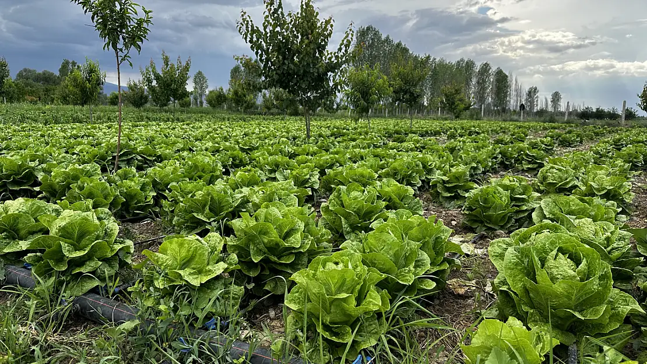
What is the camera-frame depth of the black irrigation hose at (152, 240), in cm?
371.7
